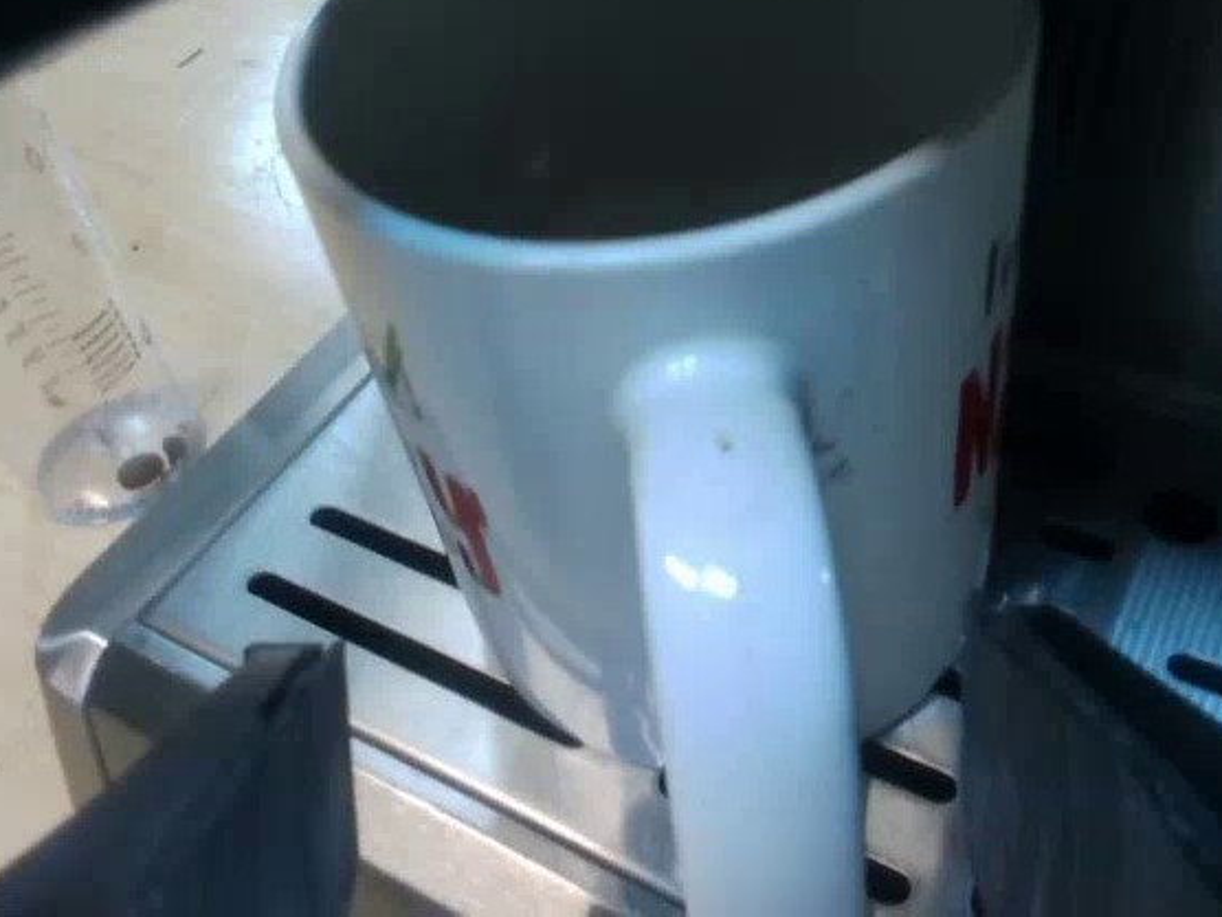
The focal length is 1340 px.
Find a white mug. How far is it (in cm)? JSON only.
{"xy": [695, 423], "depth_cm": 11.7}
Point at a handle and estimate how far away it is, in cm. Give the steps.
Position in the image: (748, 658)
Edge pixels: (648, 646), (842, 619)
Size in the image = √((842 - 648)² + (646 - 619)²) = 196 px
Real size ≈ 1.6 cm
Depth = focal length × real size / size in the image = 1340 × 1.6 / 196 = 10.9 cm
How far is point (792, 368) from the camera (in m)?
0.126
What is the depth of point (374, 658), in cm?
20.6
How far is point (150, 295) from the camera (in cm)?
37.1
